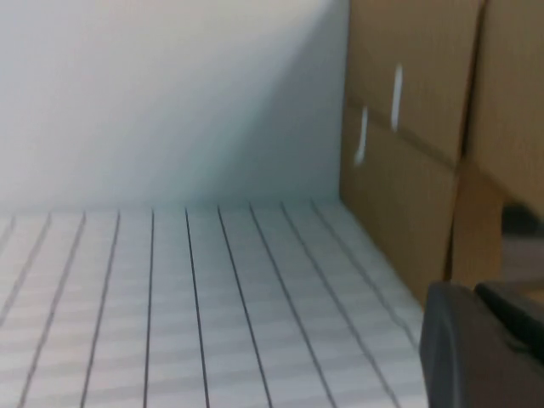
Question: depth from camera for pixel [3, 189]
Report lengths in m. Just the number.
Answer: 0.740

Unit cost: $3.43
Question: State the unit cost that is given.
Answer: $3.43

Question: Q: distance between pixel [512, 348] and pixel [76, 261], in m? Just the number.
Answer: 0.621

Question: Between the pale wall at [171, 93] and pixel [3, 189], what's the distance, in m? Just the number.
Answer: 0.277

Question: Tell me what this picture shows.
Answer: A pale surface with dark lines runs back to a plain pale wall, with a brown cabinet-like structure with light handle-like strips on the right and a dark object in the lower right corner.

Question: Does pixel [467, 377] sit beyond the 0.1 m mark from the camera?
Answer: no

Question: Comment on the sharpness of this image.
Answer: The image is soft and somewhat blurry, with little fine detail.

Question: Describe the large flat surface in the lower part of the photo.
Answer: It is a pale, whitish surface crossed by dark, roughly parallel lines.

